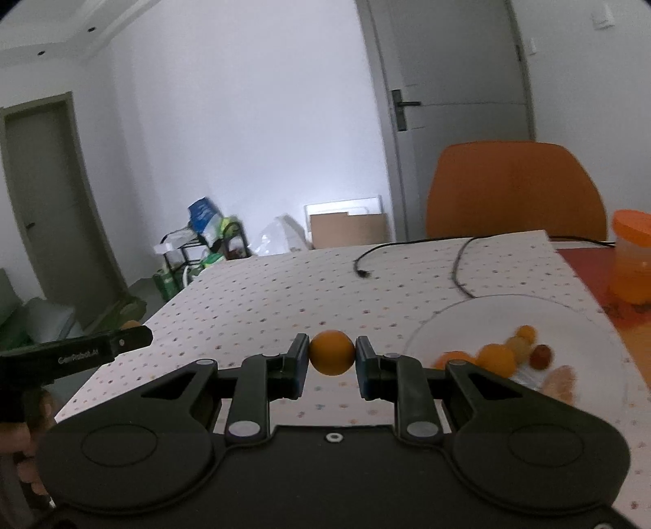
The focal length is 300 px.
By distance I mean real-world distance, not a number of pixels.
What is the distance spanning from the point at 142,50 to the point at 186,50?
478mm

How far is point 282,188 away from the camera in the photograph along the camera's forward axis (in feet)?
5.899

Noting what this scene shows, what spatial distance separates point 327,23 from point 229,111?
80.5cm

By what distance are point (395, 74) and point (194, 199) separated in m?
1.545

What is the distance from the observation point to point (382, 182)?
65.48 inches

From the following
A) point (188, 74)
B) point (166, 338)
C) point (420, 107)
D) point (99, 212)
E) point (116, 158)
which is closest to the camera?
point (166, 338)

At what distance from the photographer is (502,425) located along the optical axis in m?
0.051

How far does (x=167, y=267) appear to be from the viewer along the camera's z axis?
2.015 m

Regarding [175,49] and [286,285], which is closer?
[286,285]

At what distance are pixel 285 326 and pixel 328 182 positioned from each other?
57.49 inches

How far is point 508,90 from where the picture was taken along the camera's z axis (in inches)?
48.42

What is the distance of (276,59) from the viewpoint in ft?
4.679

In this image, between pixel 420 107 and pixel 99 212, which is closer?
pixel 420 107

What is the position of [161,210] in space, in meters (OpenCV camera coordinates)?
(-1.358, -0.462, 2.069)

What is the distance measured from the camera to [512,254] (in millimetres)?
434

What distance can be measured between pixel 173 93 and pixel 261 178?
0.927 m

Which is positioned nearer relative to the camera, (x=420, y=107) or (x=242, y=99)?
(x=420, y=107)

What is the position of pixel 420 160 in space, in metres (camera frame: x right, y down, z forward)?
(0.464, -0.598, 1.535)

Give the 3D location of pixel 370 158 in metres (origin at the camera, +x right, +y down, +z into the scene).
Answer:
(0.193, -0.624, 1.609)

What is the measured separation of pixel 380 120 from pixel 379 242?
27.32 inches

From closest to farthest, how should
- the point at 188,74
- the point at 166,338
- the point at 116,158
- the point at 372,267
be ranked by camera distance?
the point at 166,338 → the point at 372,267 → the point at 188,74 → the point at 116,158

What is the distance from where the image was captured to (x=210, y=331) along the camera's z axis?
407mm

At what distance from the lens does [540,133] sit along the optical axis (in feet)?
4.005
